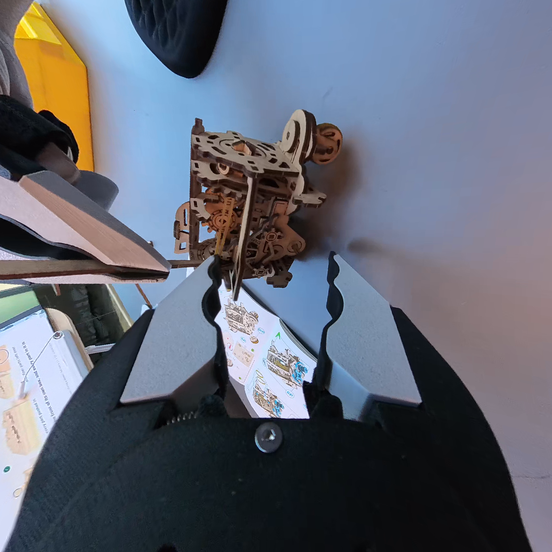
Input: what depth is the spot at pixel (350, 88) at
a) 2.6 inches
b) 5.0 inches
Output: b
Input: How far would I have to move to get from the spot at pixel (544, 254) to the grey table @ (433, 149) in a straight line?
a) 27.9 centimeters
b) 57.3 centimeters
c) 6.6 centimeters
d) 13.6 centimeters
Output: c
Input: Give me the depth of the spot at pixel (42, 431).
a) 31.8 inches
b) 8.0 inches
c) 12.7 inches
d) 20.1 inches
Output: c
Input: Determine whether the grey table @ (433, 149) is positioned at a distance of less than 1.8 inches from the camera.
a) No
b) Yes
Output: a
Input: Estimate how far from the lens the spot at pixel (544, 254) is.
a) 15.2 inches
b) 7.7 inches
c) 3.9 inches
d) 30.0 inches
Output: c
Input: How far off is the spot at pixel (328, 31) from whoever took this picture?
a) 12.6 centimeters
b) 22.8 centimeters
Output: a
